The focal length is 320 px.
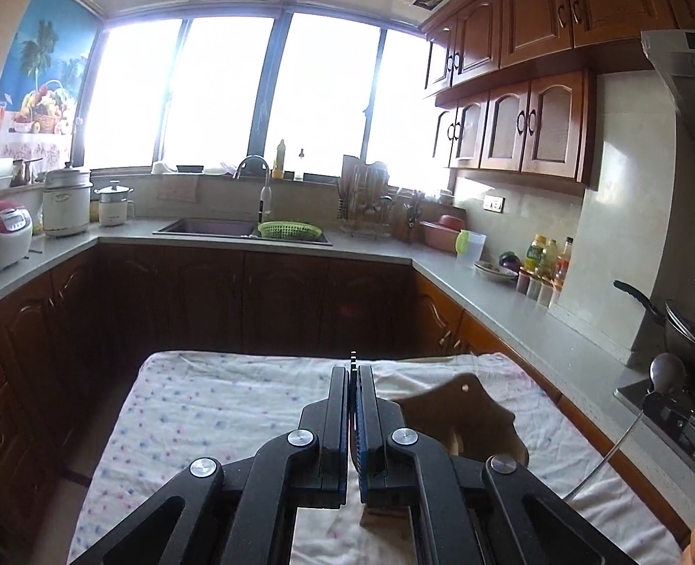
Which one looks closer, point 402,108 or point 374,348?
point 374,348

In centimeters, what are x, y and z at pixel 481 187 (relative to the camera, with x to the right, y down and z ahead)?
(81.7, -58.8, 175.5)

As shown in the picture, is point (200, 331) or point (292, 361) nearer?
point (292, 361)

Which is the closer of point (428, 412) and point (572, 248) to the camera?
point (428, 412)

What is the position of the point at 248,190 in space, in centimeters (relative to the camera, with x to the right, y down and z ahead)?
(-54.0, -50.6, 161.7)

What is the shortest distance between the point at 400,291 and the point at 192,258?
2.969 feet

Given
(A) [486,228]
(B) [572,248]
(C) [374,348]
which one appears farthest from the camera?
(A) [486,228]

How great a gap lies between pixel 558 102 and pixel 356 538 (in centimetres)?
130.5

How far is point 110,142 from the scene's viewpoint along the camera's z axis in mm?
1499

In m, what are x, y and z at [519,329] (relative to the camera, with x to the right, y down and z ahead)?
(0.462, 0.122, 0.751)

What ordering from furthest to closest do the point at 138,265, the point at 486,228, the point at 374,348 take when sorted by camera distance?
the point at 486,228 > the point at 374,348 > the point at 138,265

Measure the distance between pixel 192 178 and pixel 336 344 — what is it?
3.926 feet

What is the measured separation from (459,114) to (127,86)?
2.10 meters

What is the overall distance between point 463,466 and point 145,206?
1.95 metres

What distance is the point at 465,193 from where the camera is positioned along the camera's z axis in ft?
6.29

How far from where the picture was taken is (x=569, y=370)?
0.56 m

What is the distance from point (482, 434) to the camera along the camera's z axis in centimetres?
28.0

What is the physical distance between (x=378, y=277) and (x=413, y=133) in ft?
3.74

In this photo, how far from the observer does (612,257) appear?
0.68m

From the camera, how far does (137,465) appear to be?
10.88 inches

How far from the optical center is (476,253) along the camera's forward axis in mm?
1369

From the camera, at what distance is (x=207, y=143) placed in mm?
1681

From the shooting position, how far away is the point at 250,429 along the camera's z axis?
15.46 inches
